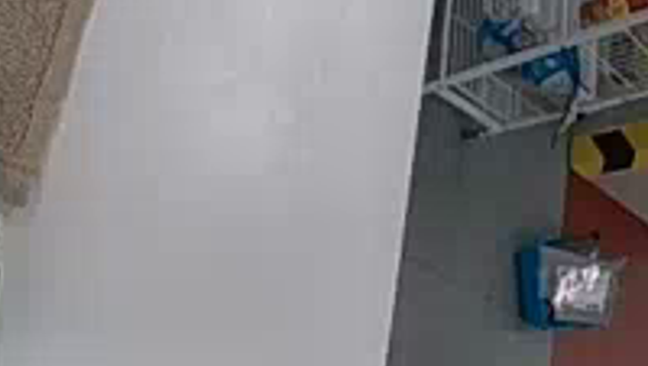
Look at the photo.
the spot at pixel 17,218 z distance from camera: 21 cm
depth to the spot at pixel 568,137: 214 cm
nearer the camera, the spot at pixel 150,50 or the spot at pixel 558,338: the spot at pixel 150,50
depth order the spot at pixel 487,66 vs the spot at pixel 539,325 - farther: the spot at pixel 539,325
